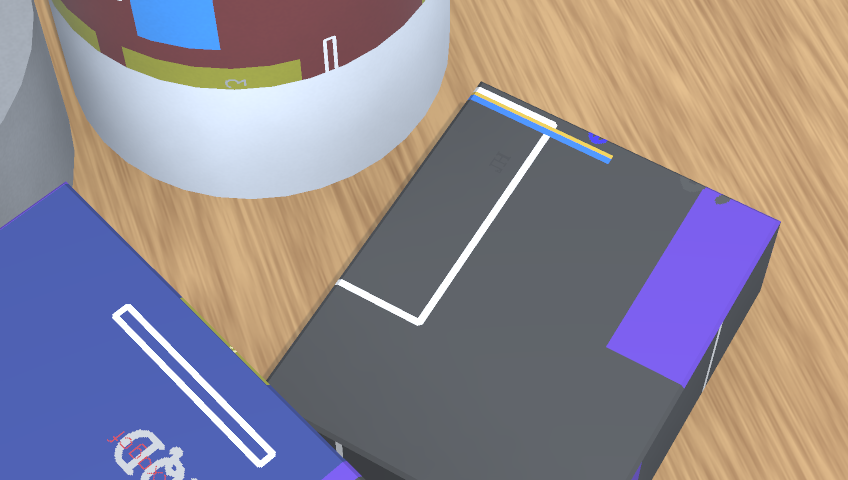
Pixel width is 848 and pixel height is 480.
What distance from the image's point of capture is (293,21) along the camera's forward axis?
0.347 meters

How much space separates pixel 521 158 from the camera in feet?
1.200

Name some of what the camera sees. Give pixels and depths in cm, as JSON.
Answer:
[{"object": "box", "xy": [527, 309], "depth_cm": 34.7}]

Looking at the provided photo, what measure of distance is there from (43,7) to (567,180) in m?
0.140

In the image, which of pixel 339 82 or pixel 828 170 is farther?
pixel 828 170

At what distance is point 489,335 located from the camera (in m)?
0.344

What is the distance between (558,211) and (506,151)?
1.8cm

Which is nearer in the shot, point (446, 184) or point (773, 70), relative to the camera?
point (446, 184)

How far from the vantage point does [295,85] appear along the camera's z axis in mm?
364

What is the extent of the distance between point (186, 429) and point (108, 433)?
13mm

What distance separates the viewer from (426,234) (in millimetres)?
356

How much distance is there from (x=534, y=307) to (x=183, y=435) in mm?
80

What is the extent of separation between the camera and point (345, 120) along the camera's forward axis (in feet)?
1.248

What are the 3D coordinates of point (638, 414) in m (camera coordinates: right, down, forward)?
(0.040, 0.032, 0.335)

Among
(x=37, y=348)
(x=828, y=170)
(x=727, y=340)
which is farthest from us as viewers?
(x=828, y=170)

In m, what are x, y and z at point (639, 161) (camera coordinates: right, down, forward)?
(0.044, -0.016, 0.365)

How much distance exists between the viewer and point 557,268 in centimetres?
35.2

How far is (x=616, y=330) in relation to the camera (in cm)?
34.5
